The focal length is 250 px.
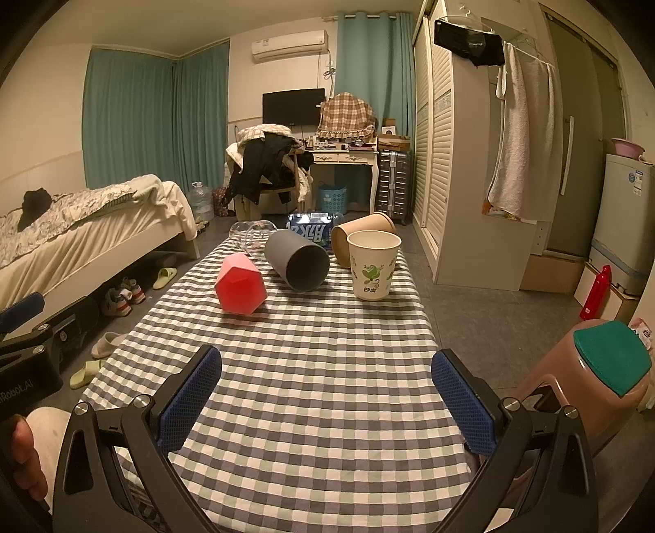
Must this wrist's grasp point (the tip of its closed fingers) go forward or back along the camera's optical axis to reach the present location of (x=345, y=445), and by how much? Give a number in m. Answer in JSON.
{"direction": "forward", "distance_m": 0.034}

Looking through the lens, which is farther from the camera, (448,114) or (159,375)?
(448,114)

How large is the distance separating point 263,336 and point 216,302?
105mm

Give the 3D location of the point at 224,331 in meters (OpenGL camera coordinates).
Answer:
(-0.124, -0.067, -0.283)

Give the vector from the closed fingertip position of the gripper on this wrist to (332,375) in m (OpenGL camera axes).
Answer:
(0.004, -0.059, -0.100)

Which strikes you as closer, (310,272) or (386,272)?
(386,272)

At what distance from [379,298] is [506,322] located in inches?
43.51

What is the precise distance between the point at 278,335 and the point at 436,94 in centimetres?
200.5

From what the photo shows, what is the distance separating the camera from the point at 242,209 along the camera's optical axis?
202.6 centimetres

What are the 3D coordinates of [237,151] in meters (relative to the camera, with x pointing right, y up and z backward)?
(-0.674, 0.928, -1.645)

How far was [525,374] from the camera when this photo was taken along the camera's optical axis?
735 mm

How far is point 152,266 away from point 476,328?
2083 millimetres

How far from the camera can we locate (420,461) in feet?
0.471

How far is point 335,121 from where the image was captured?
2.255 m

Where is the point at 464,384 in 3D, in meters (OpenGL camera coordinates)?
(0.050, -0.040, -0.077)

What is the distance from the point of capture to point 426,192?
183.7 cm

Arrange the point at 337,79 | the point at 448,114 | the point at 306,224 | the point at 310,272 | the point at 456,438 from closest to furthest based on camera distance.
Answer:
the point at 456,438 → the point at 310,272 → the point at 306,224 → the point at 448,114 → the point at 337,79

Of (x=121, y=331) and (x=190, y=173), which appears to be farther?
(x=190, y=173)

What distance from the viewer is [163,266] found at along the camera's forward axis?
4.905 feet

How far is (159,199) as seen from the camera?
1.219 meters

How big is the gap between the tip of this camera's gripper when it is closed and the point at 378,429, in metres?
0.107

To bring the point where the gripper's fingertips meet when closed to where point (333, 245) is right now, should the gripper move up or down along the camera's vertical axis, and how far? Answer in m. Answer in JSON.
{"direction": "up", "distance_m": 0.089}

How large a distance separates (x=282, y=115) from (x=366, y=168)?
1161mm

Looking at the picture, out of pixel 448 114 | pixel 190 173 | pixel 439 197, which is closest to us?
pixel 448 114

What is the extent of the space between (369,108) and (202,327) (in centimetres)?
269.1

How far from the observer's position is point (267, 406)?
19.7 centimetres

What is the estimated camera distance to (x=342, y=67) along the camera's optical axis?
2.067 meters
